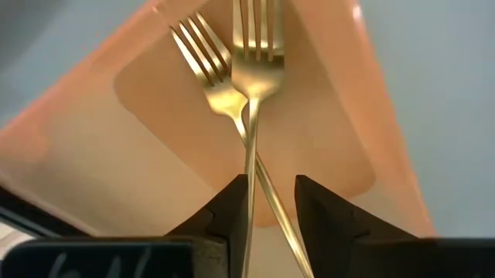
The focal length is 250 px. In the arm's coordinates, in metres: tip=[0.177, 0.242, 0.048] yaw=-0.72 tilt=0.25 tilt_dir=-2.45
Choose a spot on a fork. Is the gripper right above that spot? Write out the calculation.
Fork: pixel (227, 101)
Spot straight below the gripper: (269, 125)
Gap right in the picture ≈ -0.023 m
Gap up in the picture ≈ 0.022 m
Picture right, in the arm's axes = (cos(yaw), sin(yaw)) = (cos(-0.72), sin(-0.72)) = (0.752, -0.659)
Picture up, in the arm's axes = (-sin(yaw), cos(yaw)) = (0.659, 0.752)
Move = gap right · picture right + gap up · picture up = -0.023 · (0.752, -0.659) + 0.022 · (0.659, 0.752) = (-0.003, 0.032) m
Goal = tip + move = (0.177, 0.242) + (-0.003, 0.032) = (0.174, 0.274) m
Distance to move = √((-0.003)² + 0.032²) = 0.032 m
Lined up (within 0.02 m)? 0.032 ≥ 0.02, so no
